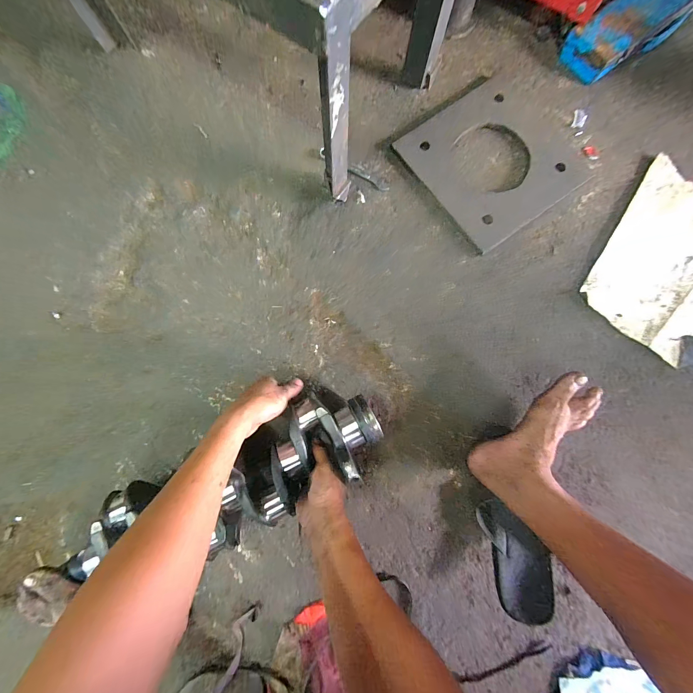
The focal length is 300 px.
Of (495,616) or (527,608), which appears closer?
(527,608)

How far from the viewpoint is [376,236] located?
606mm

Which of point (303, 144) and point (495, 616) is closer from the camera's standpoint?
point (495, 616)

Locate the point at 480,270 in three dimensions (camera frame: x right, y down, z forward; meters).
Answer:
(0.263, -0.150, 0.590)

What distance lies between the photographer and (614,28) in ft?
2.07

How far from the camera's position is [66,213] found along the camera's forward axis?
632 mm

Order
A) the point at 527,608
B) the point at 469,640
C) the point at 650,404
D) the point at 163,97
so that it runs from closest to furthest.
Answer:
the point at 527,608
the point at 469,640
the point at 650,404
the point at 163,97

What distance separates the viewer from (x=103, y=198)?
0.64 metres

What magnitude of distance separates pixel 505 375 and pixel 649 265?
384mm

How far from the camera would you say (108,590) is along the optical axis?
199mm

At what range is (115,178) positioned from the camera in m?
0.63

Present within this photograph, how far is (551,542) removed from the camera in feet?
1.36

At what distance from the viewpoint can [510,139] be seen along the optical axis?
63.7cm

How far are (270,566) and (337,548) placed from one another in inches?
9.40

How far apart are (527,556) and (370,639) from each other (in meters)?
0.34

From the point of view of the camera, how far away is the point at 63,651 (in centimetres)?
17.4

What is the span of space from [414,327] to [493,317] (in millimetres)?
157

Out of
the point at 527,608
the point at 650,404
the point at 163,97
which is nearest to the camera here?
the point at 527,608

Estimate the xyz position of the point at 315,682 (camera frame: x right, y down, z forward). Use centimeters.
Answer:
(-5.0, 53.2, 47.7)

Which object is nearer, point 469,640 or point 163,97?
point 469,640

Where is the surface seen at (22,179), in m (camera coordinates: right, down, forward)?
(-0.665, -0.342, 0.617)

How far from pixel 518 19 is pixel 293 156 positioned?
60.7 cm

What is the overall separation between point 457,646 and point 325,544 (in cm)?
37.4
